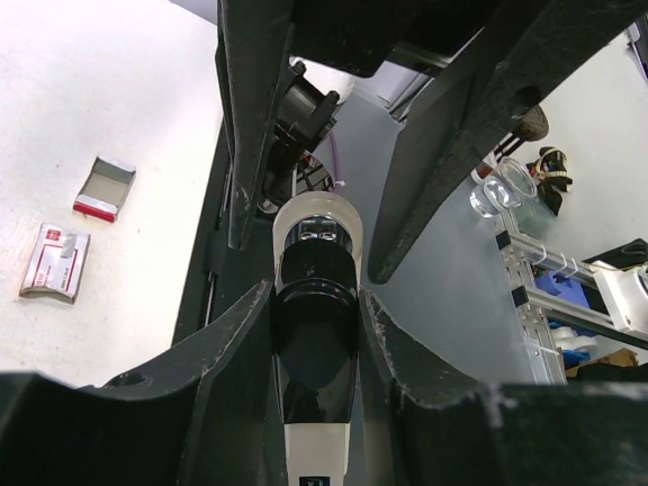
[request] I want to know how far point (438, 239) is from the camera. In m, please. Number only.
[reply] 0.721
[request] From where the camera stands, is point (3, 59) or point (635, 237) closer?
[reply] point (3, 59)
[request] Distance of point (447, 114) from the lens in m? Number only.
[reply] 0.135
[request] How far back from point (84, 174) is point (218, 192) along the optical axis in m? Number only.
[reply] 0.082
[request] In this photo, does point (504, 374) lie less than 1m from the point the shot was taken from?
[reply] Yes
